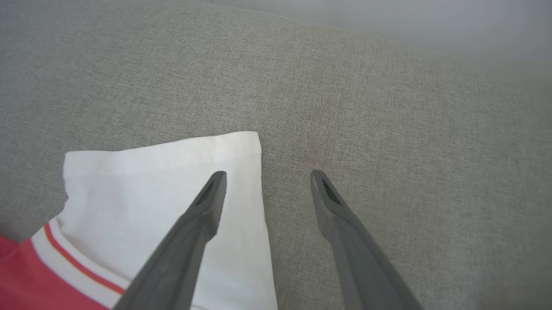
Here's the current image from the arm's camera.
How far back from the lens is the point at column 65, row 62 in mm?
174 mm.
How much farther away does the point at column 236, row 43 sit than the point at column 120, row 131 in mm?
28 mm.
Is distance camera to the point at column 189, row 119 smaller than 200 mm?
Yes.
